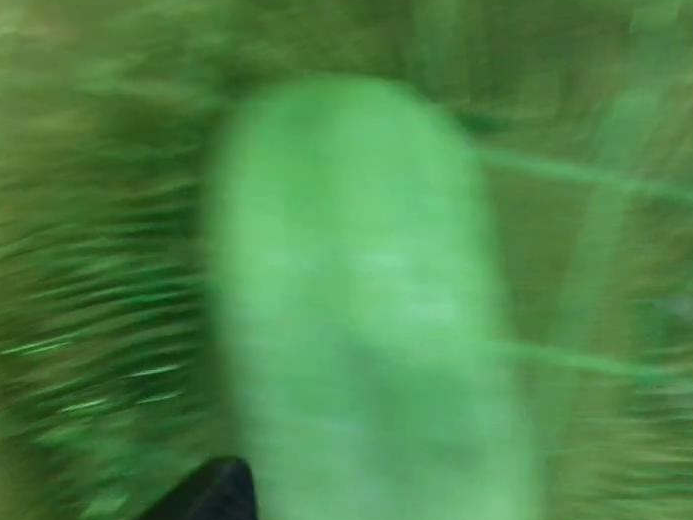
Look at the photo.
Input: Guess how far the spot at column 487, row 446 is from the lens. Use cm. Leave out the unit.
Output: 16.8
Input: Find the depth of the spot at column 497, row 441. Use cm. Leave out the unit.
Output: 16.8
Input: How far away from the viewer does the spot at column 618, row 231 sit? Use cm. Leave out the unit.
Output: 16.6
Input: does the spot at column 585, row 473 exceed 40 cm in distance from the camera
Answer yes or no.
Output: No
